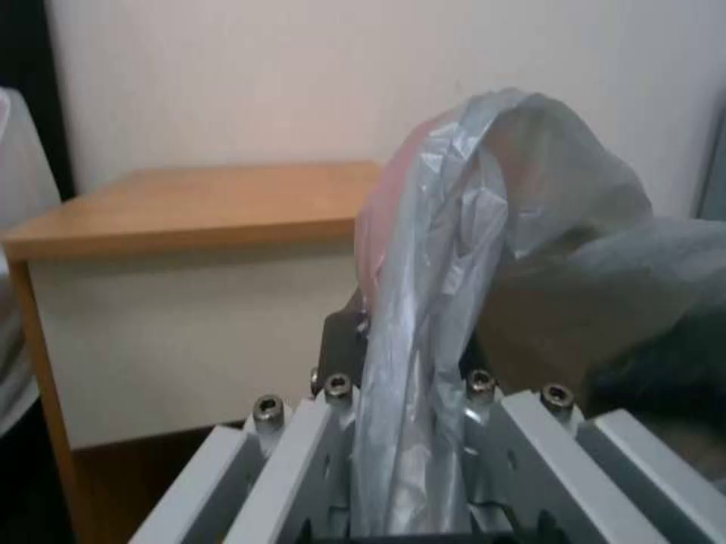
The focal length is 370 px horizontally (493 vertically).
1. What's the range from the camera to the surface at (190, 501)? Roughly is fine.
Depth: 71 millimetres.
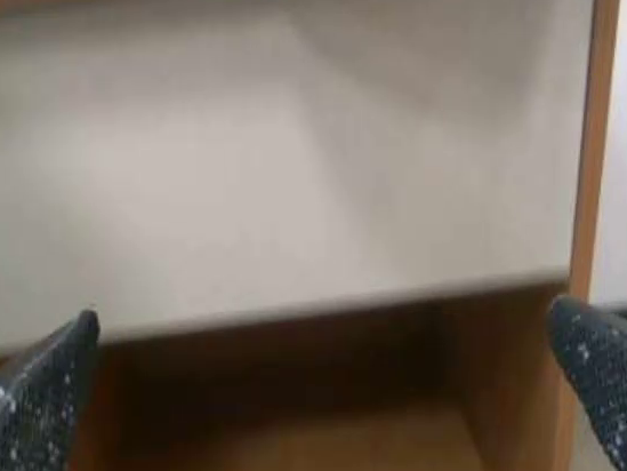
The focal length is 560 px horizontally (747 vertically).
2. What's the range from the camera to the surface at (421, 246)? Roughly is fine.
Depth: 330 millimetres.
